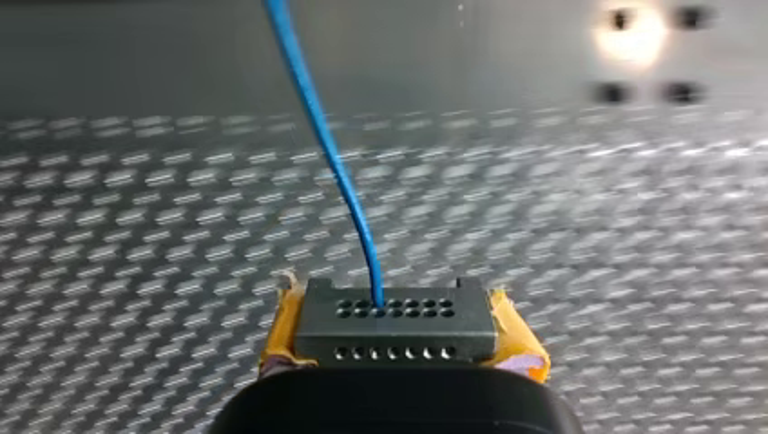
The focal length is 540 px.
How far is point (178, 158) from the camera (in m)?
0.255
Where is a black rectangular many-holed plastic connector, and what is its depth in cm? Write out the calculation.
Position in the image: (430, 330)
Edges: (299, 321), (491, 321)
Size in the image = 491 − 299 = 192 px
Actual size ≈ 4.0 cm
Distance from the camera = focal length × actual size ÷ size in the image = 540 × 4.0 ÷ 192 = 11.2 cm
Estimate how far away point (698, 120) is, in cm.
23.9
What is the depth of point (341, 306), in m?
0.120
